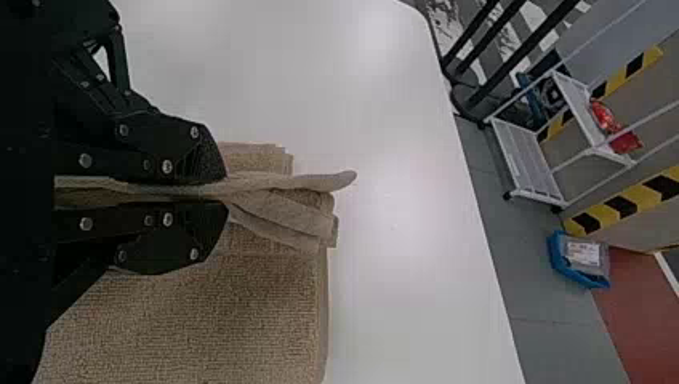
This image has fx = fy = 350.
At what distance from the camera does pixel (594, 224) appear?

74 in

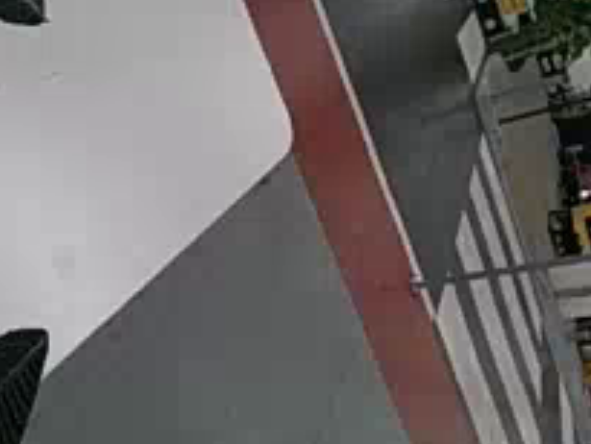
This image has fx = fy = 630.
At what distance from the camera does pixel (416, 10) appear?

205 in

